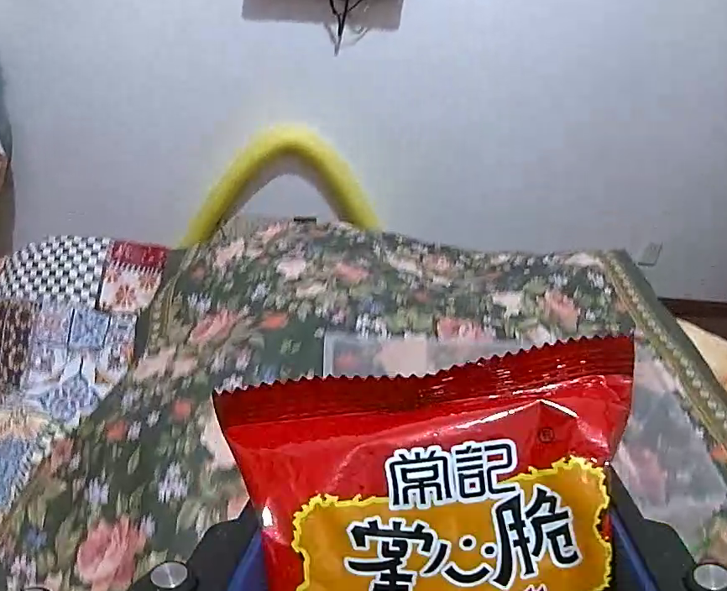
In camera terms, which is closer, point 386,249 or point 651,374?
point 651,374

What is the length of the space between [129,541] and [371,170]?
128.0cm

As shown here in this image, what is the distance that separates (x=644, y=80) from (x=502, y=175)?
0.563 metres

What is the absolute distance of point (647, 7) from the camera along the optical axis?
1.212 m

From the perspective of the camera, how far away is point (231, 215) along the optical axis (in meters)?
1.460

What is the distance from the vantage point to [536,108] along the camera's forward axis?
4.528 ft

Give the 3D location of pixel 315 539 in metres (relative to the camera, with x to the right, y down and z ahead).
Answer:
(-0.010, 0.044, 0.087)

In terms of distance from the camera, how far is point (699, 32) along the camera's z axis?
124.3 cm

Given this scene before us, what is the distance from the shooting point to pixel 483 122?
1396 millimetres

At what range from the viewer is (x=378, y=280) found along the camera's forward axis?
23.54 inches

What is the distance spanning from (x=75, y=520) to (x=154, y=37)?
1275 mm

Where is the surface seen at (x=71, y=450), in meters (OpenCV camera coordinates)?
(-0.264, 0.127, 0.391)

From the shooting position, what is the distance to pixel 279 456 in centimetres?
9.6

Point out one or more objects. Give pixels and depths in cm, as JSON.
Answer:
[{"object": "red noodle-snack packet", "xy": [442, 579], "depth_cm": 8.0}, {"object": "floral bedspread", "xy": [107, 470], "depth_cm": 34.4}]

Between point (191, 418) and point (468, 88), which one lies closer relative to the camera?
point (191, 418)

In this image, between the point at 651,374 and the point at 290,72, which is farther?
the point at 290,72

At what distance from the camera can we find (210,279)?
69.3cm

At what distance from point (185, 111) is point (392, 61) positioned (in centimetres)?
57.3
